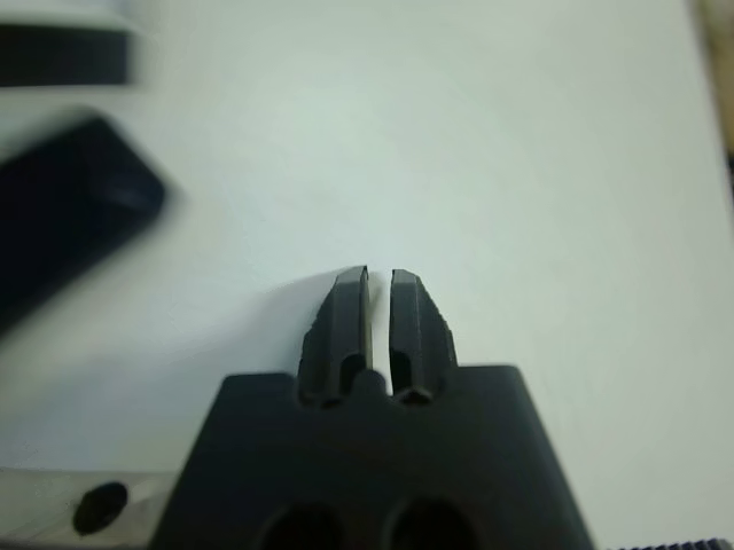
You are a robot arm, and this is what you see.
Query: From where this photo was taken, how far away is the spot at pixel <700, 325>, in millimeters? Format: JSON
Result: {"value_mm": 275}
Query: distance the spot at pixel <702, 520> and the spot at pixel <700, 325>
Report lengths in millimeters. Format: JSON
Result: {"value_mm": 153}
Query: Find the depth of the spot at pixel <702, 520>. Report lengths in millimeters. Format: JSON
Result: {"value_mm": 252}
